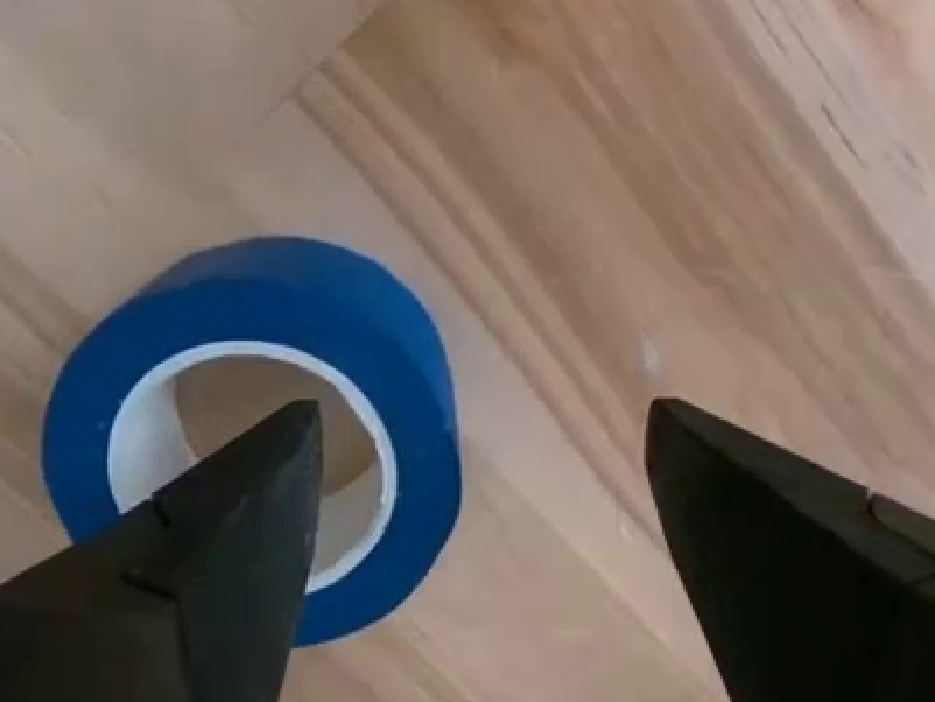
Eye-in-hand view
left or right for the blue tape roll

Left

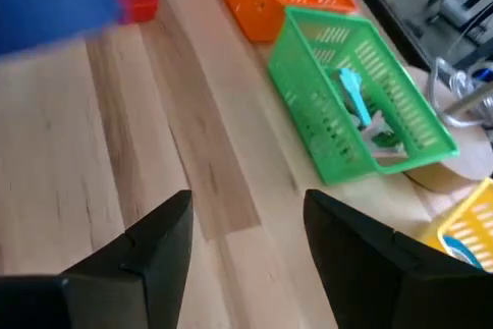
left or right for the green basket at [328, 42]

Right

